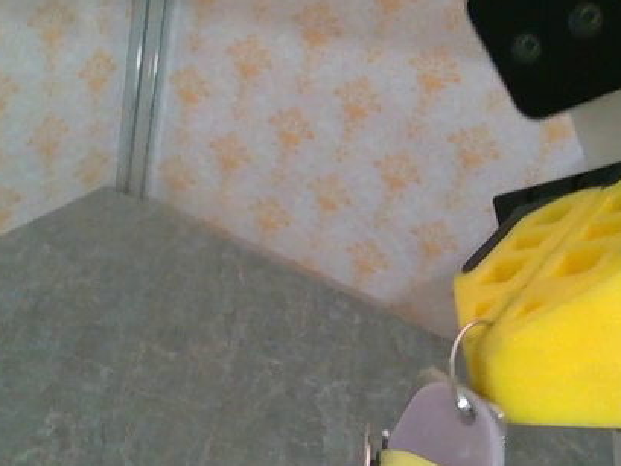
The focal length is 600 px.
distance camera the surface at (x=14, y=19)
Use centimetres.
Around 58.9 cm.
Kindly provide the distance between the surface at (x=69, y=131) and the surface at (x=530, y=393). Use centimetres.
Around 70.7 cm.
Say how much deeper the surface at (x=184, y=73) sits than the surface at (x=530, y=393). Use centimetres.
Around 66.9 cm.
How far does the camera sit from the surface at (x=525, y=451) in centimetres?
Around 58.0 cm.
